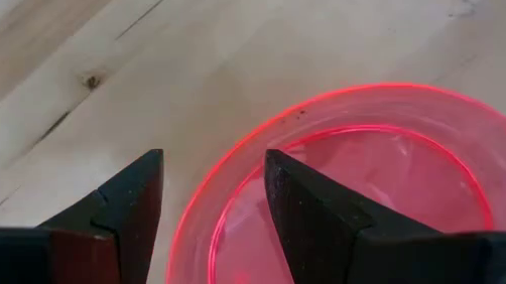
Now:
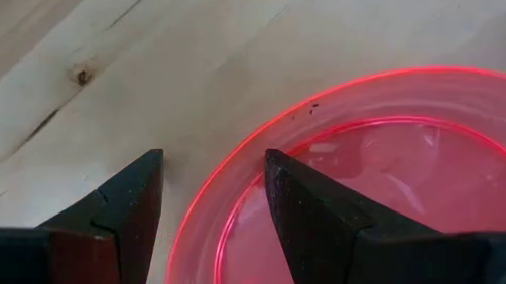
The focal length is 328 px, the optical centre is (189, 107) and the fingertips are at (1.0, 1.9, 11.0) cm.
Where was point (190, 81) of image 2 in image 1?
[186, 86]
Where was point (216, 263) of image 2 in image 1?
[210, 261]
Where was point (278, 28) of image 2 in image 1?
[260, 41]
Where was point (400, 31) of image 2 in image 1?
[361, 45]
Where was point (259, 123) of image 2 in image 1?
[252, 126]
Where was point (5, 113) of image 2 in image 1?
[21, 115]
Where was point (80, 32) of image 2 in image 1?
[90, 43]
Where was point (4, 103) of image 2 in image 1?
[20, 106]
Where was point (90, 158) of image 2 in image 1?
[97, 155]
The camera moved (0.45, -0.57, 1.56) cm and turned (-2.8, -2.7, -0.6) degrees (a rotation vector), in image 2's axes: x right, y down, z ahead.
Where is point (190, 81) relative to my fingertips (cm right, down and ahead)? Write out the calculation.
Match in image 1: (186, 86)
Lens distortion: small
With the camera's turn undone = (186, 86) rotated by (2.8, 2.7, 0.6) degrees = (202, 70)
Disparity in x = 202 − 190 = 12 px
Pixels from centre = 202 − 189 = 13 px
Depth = (focal length × move right − pixels from centre × move ahead) / disparity = (328 × 0.45 − 13 × 1.56) / 12 = (147.6 − 20.28) / 12 = 127.32 / 12 = 10.6 cm
Right of the camera = (x − centre x) × depth / focal length = (190 − 189) × 10.6 / 328 = 0.0 cm
Down from the camera = (y − centre y) × depth / focal length = (81 − 107) × 10.6 / 328 = -0.8 cm
Offset = (right, down, depth) − fingertips = (0.0, -0.8, 10.6) − (1.0, 1.9, 11.0) = (-1.0, -2.7, -0.4) cm
If I closed now, would that point be between the fingertips? no
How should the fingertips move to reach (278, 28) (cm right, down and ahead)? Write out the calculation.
Match in image 1: (260, 41)
Lens distortion: small
With the camera's turn undone = (260, 41) rotated by (2.8, 2.7, 0.6) degrees = (278, 24)
Disparity in y = 24 − 28 = -4 px, too small to triangulate
Depth ≈ 10.3 cm
Right of the camera = (x − centre x) × depth / focal length = (278 − 189) × 10.3 / 328 = 2.8 cm
Down from the camera = (y − centre y) × depth / focal length = (28 − 107) × 10.3 / 328 = -2.5 cm
Offset = (right, down, depth) − fingertips = (2.8, -2.5, 10.3) − (1.0, 1.9, 11.0) = (1.8, -4.4, -0.7) cm
If I closed now, would that point be between the fingertips? no
